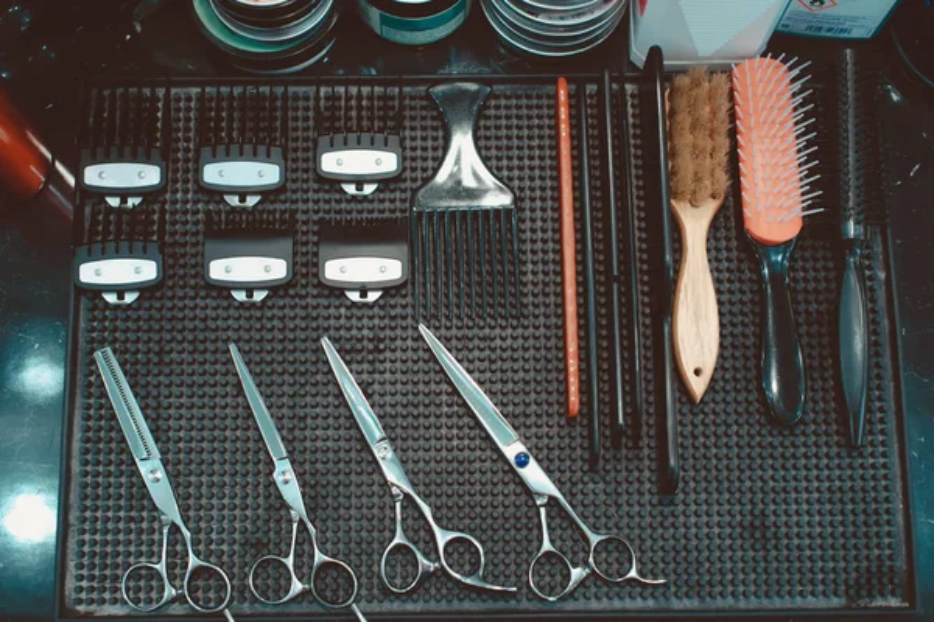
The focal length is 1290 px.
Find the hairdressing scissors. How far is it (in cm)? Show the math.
Pixel: (534, 487)
Edges: (422, 325), (606, 580)
Size in pixels = √((606 - 422)² + (580 - 325)²) = 314 px
Actual size ≈ 17.0 cm
Distance = focal length · actual size / size in pixels = 1290 · 17.0 / 314 = 69.8 cm
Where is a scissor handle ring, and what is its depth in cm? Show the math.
Pixel: (291, 574)
Edges: (249, 569), (304, 590)
Size in pixels = √((304 - 249)² + (590 - 569)²) = 59 px
Actual size ≈ 3.1 cm
Distance = focal length · actual size / size in pixels = 1290 · 3.1 / 59 = 67.8 cm
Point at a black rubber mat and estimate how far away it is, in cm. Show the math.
Pixel: (221, 459)
Edges: (78, 341), (900, 465)
Size in pixels = √((900 - 78)² + (465 - 341)²) = 831 px
Actual size ≈ 45.8 cm
Distance = focal length · actual size / size in pixels = 1290 · 45.8 / 831 = 71.1 cm
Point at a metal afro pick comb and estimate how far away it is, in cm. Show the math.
Pixel: (464, 223)
Edges: (458, 83), (474, 316)
Size in pixels = √((474 - 458)² + (316 - 83)²) = 234 px
Actual size ≈ 13.1 cm
Distance = focal length · actual size / size in pixels = 1290 · 13.1 / 234 = 72.2 cm
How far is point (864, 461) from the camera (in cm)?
71.4
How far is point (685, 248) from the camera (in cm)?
71.6
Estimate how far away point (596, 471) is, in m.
0.71
